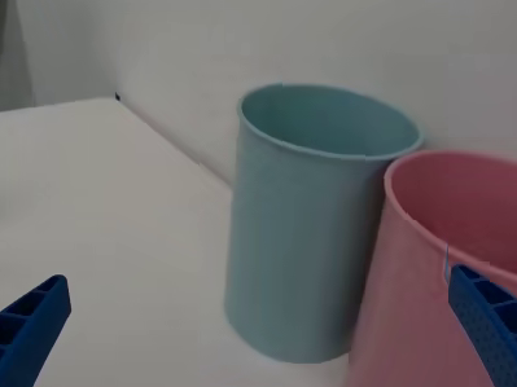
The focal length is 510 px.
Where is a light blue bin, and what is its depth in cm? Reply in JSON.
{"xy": [307, 242], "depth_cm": 41.5}
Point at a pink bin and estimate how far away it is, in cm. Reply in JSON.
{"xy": [456, 346], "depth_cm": 30.4}
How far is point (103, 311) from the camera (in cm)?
50.5
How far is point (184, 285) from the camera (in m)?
0.55
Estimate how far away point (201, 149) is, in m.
0.80
